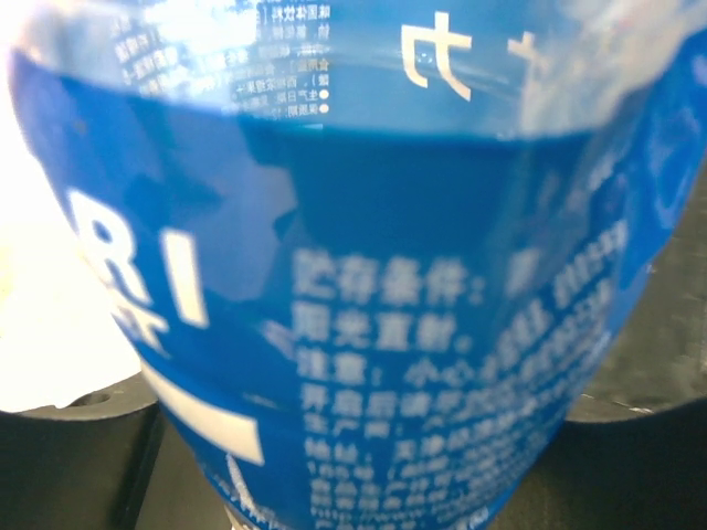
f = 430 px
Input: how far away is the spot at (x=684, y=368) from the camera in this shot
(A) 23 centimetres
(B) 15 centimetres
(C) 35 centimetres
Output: A
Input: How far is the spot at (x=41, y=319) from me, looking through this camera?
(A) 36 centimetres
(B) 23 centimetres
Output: B
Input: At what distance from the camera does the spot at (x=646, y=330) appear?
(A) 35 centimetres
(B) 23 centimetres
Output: B
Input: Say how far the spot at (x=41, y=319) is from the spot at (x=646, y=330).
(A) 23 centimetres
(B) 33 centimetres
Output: B
